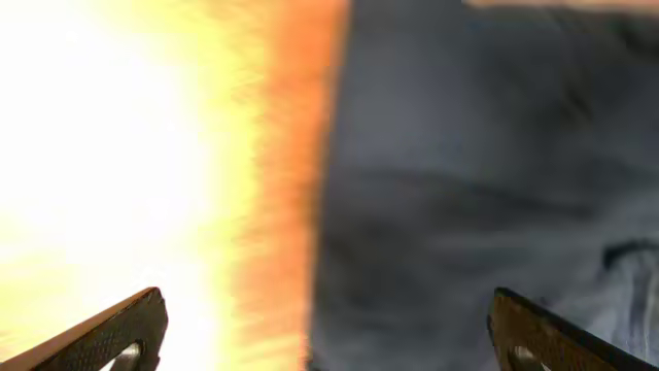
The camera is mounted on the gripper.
**Question:** In this picture, how far from the camera is the denim near (464,186)?
**Answer:** 17.9 centimetres

**Question:** Depth reading at the spot at (151,249)?
**Answer:** 17.1 centimetres

**Question:** Length of the straight line joining the spot at (151,249) and the denim near (464,186)?
**Answer:** 16.8 centimetres

**Question:** Of the two, the spot at (62,73) and the spot at (113,254), which one is farther back?
**Answer:** The spot at (113,254)

**Question:** Estimate depth: the spot at (317,282).
**Answer:** 18.6 centimetres

**Question:** Give me the depth of the spot at (299,295).
**Answer:** 18.7 centimetres

**Question:** camera to the spot at (441,45) distance pls
**Answer:** 15.8 centimetres

